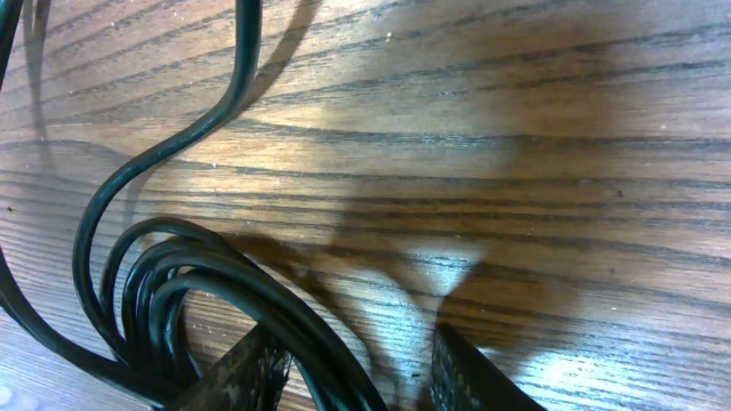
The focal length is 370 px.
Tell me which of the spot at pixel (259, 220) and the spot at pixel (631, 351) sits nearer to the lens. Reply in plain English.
The closer one is the spot at pixel (631, 351).
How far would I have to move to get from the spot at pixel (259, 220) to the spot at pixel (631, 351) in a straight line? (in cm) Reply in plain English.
~9.8cm
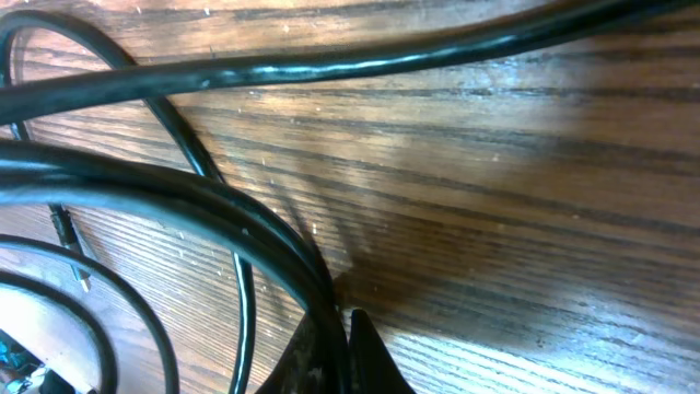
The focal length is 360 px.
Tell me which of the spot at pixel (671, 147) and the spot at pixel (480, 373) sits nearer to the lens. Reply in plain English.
The closer one is the spot at pixel (671, 147).
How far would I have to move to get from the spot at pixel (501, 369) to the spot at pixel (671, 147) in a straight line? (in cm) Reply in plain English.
~5.9cm
